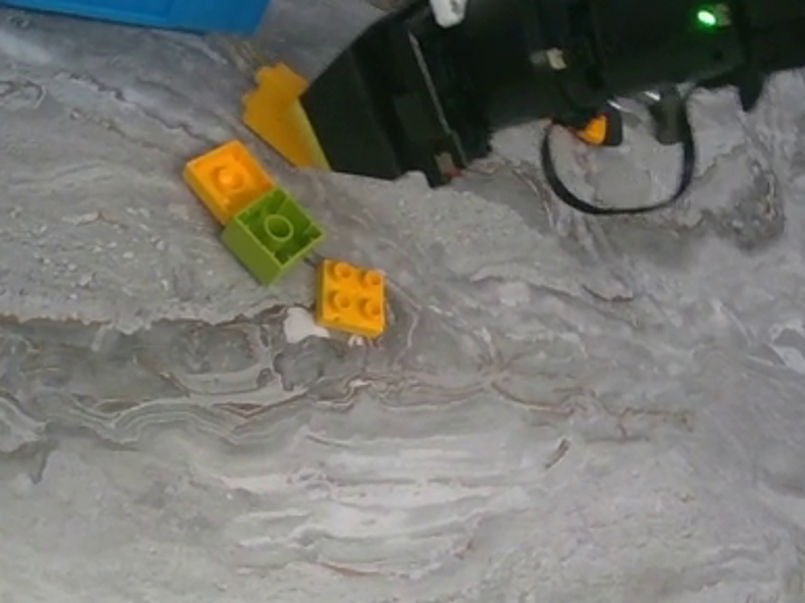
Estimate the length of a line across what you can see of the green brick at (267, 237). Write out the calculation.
Actual size ≈ 3.7 cm
Endpoints: (242, 260), (301, 207)
Size in the image = √((301 - 242)² + (260 - 207)²) = 79 px
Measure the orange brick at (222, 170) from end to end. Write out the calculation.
Actual size ≈ 3.0 cm
Endpoints: (209, 152), (247, 204)
Size in the image = √((247 - 209)² + (204 - 152)²) = 64 px
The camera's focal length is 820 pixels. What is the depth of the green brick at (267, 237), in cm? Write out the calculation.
Distance from the camera = focal length · actual size / size in the image = 820 · 3.7 / 79 = 38.4 cm
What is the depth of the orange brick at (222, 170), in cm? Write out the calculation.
Distance from the camera = focal length · actual size / size in the image = 820 · 3.0 / 64 = 38.4 cm
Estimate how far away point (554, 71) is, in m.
0.304
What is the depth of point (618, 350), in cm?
47.5
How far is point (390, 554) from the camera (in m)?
0.355
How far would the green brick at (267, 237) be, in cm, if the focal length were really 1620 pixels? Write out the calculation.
Distance from the camera = focal length · actual size / size in the image = 1620 · 3.7 / 79 = 75.9 cm
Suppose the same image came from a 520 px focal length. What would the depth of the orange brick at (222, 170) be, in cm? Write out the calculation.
Distance from the camera = focal length · actual size / size in the image = 520 · 3.0 / 64 = 24.4 cm
